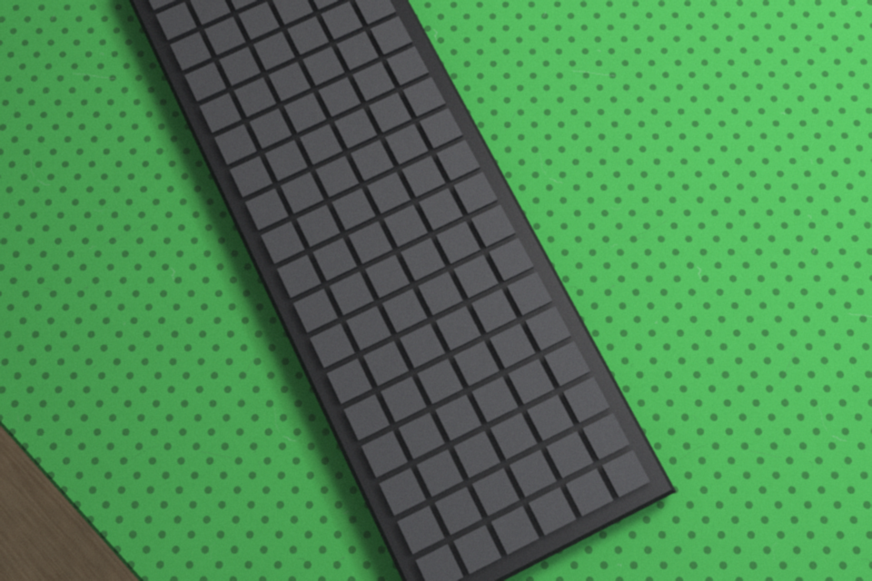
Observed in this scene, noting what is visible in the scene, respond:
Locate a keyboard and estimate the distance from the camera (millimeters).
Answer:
(406, 281), 528 millimeters

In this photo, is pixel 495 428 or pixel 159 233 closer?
pixel 495 428

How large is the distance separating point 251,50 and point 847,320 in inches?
12.85

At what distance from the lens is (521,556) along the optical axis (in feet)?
1.633

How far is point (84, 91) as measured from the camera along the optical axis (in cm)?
57.5

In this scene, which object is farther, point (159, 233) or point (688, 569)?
point (159, 233)

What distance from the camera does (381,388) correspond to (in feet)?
1.701

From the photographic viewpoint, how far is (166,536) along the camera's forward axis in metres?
0.516

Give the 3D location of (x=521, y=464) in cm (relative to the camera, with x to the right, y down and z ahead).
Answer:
(3.9, 8.0, 50.5)

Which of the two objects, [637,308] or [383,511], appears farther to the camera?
[637,308]

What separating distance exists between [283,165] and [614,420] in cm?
20.2

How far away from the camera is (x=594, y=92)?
57.1cm

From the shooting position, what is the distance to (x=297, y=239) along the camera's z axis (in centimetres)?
53.5

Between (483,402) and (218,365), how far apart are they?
0.131 meters

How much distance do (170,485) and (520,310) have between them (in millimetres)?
186

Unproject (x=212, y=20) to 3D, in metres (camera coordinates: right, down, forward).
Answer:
(-0.115, -0.139, 0.566)

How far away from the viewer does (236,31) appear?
1.850ft

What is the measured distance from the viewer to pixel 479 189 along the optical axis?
540 millimetres
